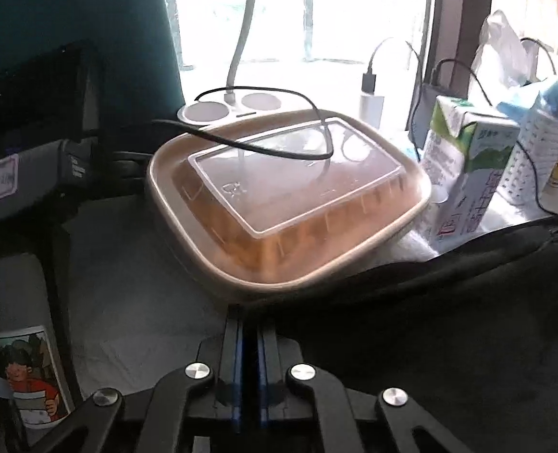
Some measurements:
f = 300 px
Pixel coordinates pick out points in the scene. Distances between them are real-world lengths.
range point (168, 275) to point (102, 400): 119 mm
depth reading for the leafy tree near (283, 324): no leafy tree in view
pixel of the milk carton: (468, 171)
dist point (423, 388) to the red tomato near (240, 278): red tomato not found
